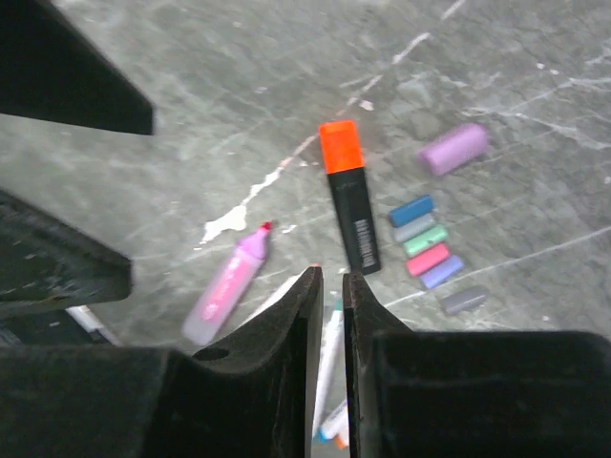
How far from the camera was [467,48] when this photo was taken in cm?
27.1

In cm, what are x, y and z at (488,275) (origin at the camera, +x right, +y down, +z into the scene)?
(13.3, 3.4, 28.8)

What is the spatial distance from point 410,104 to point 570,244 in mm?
152

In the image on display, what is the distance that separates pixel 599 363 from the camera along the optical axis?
0.102 ft

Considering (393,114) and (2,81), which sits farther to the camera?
(393,114)

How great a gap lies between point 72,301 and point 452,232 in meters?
0.241

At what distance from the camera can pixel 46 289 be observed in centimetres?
10.9

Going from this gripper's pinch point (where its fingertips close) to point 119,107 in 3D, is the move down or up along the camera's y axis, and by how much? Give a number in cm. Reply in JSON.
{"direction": "up", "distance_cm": 6.7}

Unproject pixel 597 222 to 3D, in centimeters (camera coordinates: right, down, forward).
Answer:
(20.8, -0.4, 27.3)

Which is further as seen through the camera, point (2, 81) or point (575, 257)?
point (575, 257)

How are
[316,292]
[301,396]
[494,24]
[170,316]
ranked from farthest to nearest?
[170,316], [494,24], [316,292], [301,396]

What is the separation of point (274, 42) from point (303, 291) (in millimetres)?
226

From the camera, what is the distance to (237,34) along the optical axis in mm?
291

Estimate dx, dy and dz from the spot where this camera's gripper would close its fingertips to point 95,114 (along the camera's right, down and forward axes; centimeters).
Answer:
(-9.3, -6.3, 2.5)

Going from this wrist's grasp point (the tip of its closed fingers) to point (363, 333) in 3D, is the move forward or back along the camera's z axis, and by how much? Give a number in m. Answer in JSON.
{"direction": "back", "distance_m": 0.066}

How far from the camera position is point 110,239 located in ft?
1.056

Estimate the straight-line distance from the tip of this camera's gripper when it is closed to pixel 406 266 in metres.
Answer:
0.159

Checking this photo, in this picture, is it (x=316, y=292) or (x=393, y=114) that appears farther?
(x=393, y=114)

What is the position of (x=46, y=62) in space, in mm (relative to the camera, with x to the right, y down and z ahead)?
(-92, -60, 157)

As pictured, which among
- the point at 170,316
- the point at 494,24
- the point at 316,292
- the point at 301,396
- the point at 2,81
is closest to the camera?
the point at 301,396

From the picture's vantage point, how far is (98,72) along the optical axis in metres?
0.163

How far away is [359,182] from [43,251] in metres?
0.206

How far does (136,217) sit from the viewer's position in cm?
31.7

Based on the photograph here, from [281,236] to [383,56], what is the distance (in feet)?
0.474

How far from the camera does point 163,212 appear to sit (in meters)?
0.314

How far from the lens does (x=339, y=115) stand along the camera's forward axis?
28.9cm
